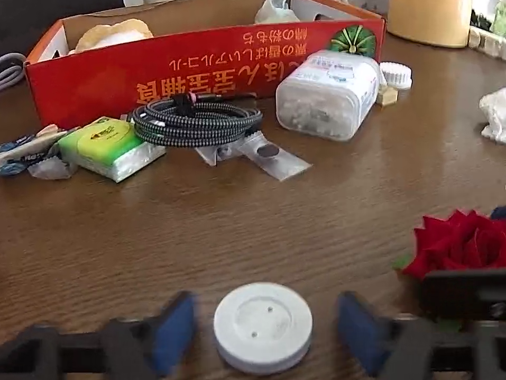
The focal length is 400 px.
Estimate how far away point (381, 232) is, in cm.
20.9
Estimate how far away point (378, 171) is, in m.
0.257
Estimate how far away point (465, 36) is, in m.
0.540
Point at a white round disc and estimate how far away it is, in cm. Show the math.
Position in the image: (264, 333)
Endpoints: (213, 328), (313, 328)
Size in pixels = 313 - 213 = 100 px
Physical size ≈ 3.9 cm
Depth = focal length × physical size / size in pixels = 400 × 3.9 / 100 = 15.6 cm
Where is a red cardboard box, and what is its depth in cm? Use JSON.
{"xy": [206, 72], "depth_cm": 31.4}
